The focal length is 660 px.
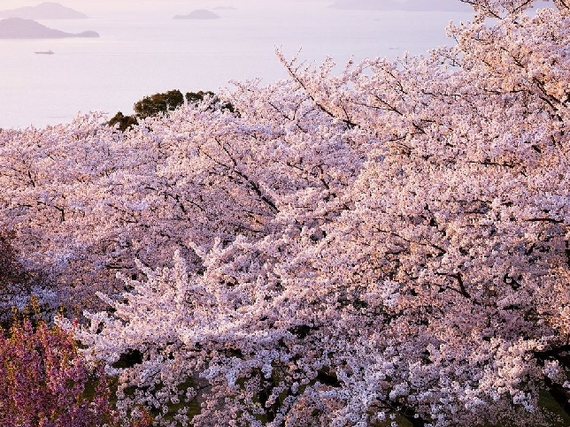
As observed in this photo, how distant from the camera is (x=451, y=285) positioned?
43.3ft

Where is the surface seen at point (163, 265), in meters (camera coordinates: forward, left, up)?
(19.70, 3.62, -1.55)

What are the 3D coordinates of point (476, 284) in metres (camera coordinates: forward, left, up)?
(13.23, -3.83, -1.41)

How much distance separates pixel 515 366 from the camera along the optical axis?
11.1 metres

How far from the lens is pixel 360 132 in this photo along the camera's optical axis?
16.9 m

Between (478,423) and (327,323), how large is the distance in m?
7.60

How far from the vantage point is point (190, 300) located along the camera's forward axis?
46.9 ft

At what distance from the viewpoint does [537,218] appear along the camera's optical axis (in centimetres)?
1120

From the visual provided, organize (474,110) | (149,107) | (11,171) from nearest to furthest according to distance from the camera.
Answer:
(474,110) < (11,171) < (149,107)

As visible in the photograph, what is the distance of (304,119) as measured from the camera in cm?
2135

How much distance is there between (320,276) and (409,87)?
22.9 feet

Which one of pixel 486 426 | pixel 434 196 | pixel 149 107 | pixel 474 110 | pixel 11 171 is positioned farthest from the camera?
pixel 149 107

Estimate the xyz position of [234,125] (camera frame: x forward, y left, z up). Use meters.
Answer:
(18.23, 1.38, 2.44)

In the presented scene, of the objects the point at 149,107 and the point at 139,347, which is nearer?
the point at 139,347

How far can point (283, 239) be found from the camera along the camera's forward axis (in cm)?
1430

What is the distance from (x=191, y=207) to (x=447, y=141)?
29.7 ft

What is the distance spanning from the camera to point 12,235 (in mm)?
19374

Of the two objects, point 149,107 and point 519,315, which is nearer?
point 519,315

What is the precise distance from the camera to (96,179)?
75.9ft

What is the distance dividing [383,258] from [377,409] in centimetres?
321

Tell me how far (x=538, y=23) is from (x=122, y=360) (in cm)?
1968

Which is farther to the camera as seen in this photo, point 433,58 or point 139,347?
point 433,58

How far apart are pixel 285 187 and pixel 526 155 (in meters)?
7.97
